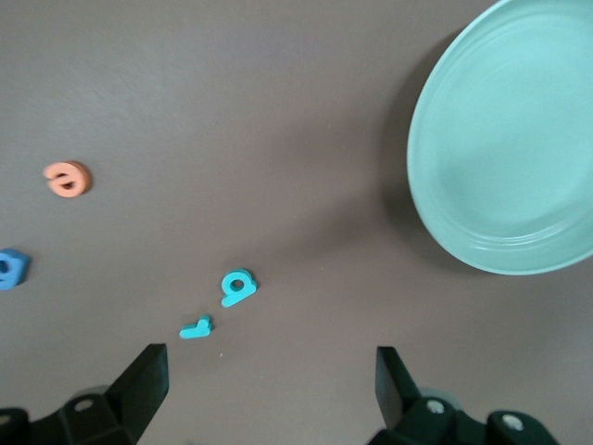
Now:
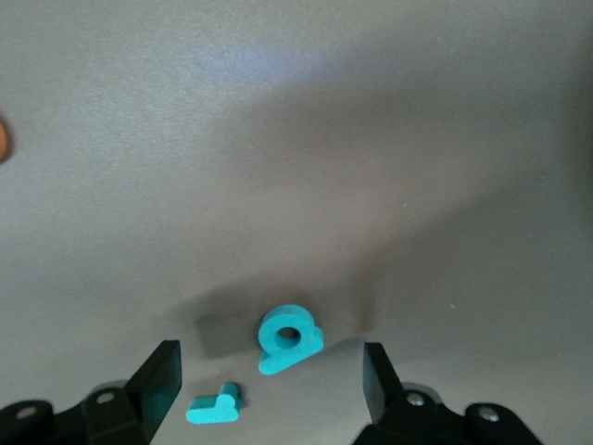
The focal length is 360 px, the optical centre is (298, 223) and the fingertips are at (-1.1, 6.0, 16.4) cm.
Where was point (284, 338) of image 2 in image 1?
[235, 286]
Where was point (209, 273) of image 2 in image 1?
[194, 252]
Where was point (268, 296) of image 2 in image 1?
[227, 263]
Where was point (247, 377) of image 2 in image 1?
[215, 309]
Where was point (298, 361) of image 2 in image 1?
[243, 298]
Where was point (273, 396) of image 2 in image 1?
[230, 319]
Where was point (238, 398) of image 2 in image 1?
[210, 322]
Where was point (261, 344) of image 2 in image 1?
[223, 289]
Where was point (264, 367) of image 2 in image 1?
[224, 302]
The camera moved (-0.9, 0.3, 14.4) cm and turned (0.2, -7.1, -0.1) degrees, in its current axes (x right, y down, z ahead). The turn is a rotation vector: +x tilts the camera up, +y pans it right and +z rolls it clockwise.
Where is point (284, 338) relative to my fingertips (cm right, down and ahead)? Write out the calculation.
Same point in image 1: (235, 286)
Lens distortion: small
Corrected for the turn = (235, 286) rotated by (-0.2, 7.1, 0.1) degrees = (280, 286)
Disparity in y = 286 - 338 = -52 px
Pixels from centre = 286 - 223 = 63 px
Depth = (focal length · move down - pixels from centre · move ahead) / disparity = (360 · 0.3 - 63 · 14.4) / (-52) = (108 - 907.2) / (-52) = -799.2 / (-52) = 15.4 cm
Right of the camera = (x - centre x) · depth / focal length = (284 - 298) · 15.4 / 360 = -0.6 cm
Down from the camera = (y - centre y) · depth / focal length = (338 - 223) · 15.4 / 360 = 4.9 cm
Offset = (right, down, depth) - fingertips = (-0.6, 4.9, 15.4) - (-1.1, 6.0, 16.4) = (0.5, -1.1, -1.0) cm
Would closing now pinch that exact spot? maybe
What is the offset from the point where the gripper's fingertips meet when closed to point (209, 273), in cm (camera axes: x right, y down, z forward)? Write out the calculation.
Same point in image 1: (194, 252)
Lens distortion: small
Corrected for the turn = (194, 252) rotated by (-0.2, 7.1, 0.1) degrees = (241, 252)
Disparity in x = 241 - 209 = 32 px
Pixels from centre = 241 - 298 = -57 px
Depth = (focal length · move right - pixels from centre · move ahead) / disparity = (360 · (-0.9) - (-57) · 14.4) / 32 = (-324 - (-820.8)) / 32 = 496.8 / 32 = 15.5 cm
Right of the camera = (x - centre x) · depth / focal length = (209 - 298) · 15.5 / 360 = -3.8 cm
Down from the camera = (y - centre y) · depth / focal length = (273 - 223) · 15.5 / 360 = 2.2 cm
Offset = (right, down, depth) - fingertips = (-3.8, 2.2, 15.5) - (-1.1, 6.0, 16.4) = (-2.7, -3.8, -0.9) cm
Would closing now pinch that exact spot? no
